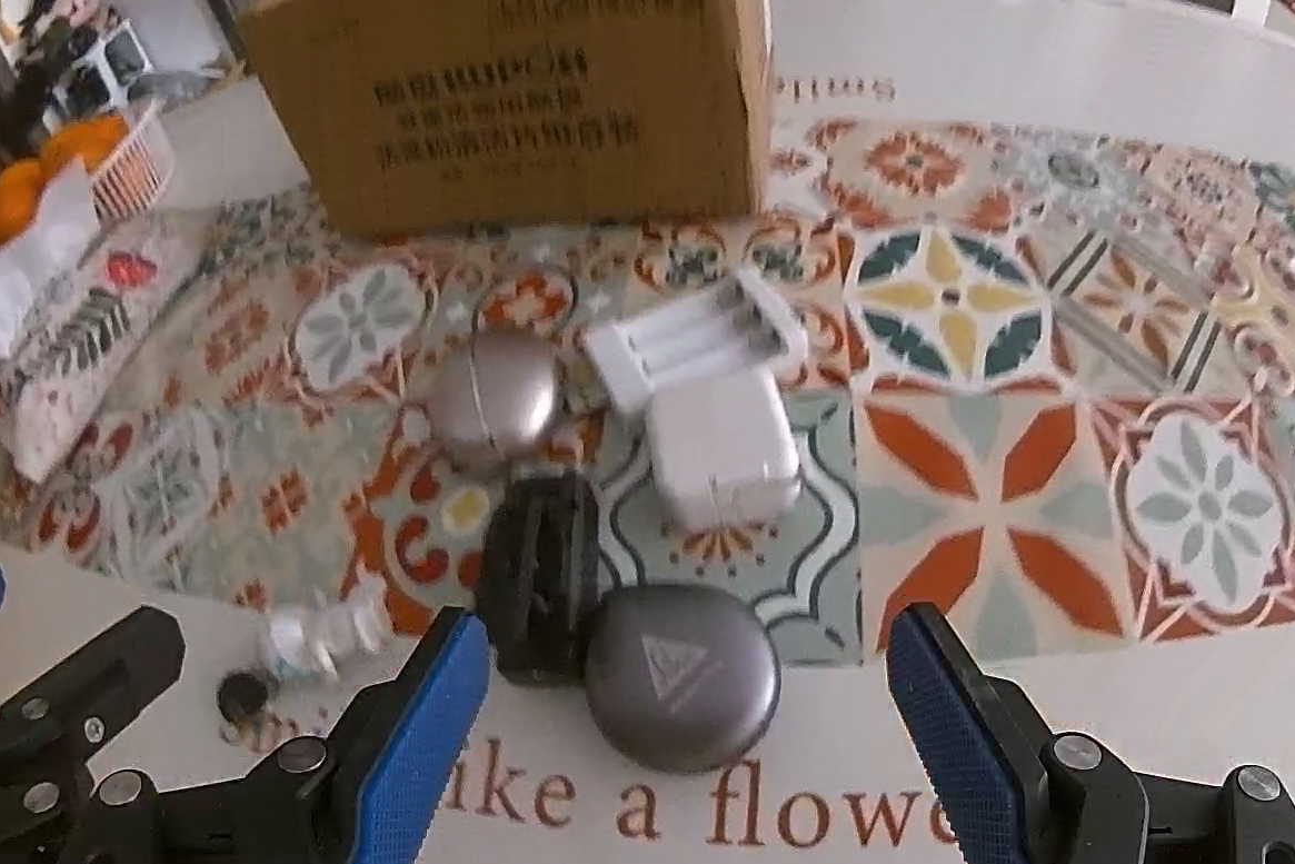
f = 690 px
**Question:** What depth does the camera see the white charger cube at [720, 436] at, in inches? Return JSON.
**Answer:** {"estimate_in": 8.3}

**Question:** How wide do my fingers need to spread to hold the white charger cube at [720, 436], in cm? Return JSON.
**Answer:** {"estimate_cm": 4.3}

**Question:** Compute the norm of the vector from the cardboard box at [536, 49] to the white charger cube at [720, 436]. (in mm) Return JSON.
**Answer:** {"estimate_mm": 170}

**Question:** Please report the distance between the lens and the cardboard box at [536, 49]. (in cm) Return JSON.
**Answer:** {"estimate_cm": 23.6}

